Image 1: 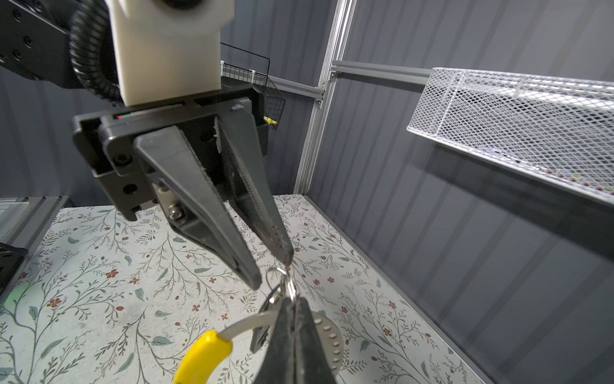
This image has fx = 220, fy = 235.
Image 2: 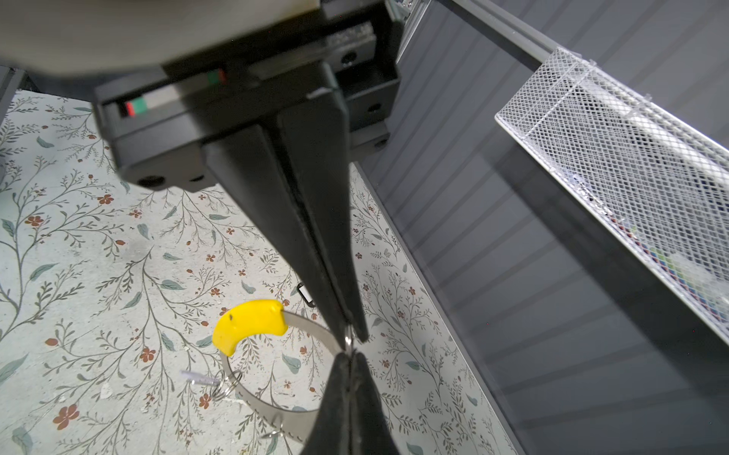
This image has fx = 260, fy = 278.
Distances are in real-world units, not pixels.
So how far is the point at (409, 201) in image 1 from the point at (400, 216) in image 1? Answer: From the point at (409, 201) in image 1 to the point at (400, 216) in image 1 it is 4.6cm.
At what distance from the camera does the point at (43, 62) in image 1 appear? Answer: Relative to the camera, the point at (43, 62) in image 1 sits at a depth of 14.9cm.
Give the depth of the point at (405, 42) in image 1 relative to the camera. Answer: Looking through the camera, the point at (405, 42) in image 1 is about 54.6cm away.
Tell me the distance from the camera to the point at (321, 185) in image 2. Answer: Looking through the camera, the point at (321, 185) in image 2 is about 8.1cm away.
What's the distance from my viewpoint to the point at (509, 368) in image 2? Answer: The depth of the point at (509, 368) in image 2 is 51.4cm.
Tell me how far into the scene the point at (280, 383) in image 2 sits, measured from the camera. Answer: The z-distance from the camera to the point at (280, 383) in image 2 is 35.9cm.
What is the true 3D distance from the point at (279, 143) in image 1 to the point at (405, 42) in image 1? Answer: Straight-line distance, the point at (279, 143) in image 1 to the point at (405, 42) in image 1: 47.3cm.
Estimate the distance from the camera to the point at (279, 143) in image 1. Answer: The distance between the lens and the point at (279, 143) in image 1 is 81.3cm.
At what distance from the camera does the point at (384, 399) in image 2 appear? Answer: The point at (384, 399) in image 2 is at a depth of 41.3cm.
